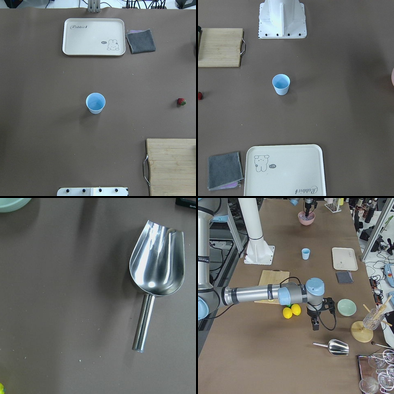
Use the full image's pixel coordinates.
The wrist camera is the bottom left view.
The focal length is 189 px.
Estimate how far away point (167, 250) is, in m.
0.341
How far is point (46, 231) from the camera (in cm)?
34.7
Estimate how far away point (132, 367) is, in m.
0.348
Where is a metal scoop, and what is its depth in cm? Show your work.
Pixel: (157, 267)
Opposite edges: (134, 286), (181, 286)
Size in pixels = 181 - 134 = 47 px
True size ~ 7.8 cm
Depth = focal length * true size / size in pixels = 189 * 7.8 / 47 = 31.4 cm
